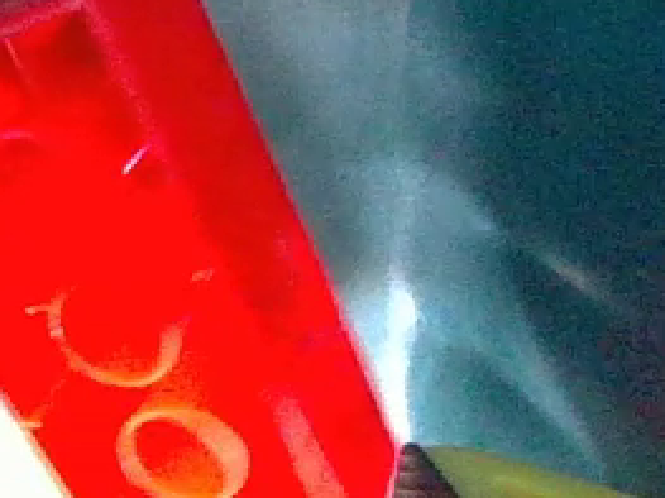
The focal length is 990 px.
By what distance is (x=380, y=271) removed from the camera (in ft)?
0.421

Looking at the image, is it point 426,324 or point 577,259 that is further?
point 426,324

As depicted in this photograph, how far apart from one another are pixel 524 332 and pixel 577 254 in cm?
1.3

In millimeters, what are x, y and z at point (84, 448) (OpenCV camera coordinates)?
(-25, 20, 99)

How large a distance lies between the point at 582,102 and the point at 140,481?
58 millimetres

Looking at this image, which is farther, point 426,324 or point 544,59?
point 426,324

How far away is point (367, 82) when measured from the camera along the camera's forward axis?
11.8cm

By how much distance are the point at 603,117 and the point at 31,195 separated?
0.056 m

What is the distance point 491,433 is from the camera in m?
0.125

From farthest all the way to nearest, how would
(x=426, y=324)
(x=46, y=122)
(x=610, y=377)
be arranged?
(x=426, y=324) → (x=610, y=377) → (x=46, y=122)

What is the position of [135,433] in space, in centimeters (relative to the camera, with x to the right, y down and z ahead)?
(-1.9, 1.8, 9.8)

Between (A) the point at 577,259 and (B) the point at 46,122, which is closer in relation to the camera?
(B) the point at 46,122

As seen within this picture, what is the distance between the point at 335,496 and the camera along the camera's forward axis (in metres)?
0.103

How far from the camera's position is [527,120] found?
0.112 meters

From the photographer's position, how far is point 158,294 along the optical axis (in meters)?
0.091

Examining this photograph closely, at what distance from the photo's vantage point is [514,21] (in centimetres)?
11.0

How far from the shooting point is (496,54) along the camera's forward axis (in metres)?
0.114

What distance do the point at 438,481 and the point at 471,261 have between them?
44 millimetres

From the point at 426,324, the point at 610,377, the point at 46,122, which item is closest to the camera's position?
the point at 46,122

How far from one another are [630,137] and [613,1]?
0.013 metres

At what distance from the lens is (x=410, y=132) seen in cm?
12.1

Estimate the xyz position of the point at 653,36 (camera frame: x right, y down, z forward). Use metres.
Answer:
(0.029, -0.020, 0.095)
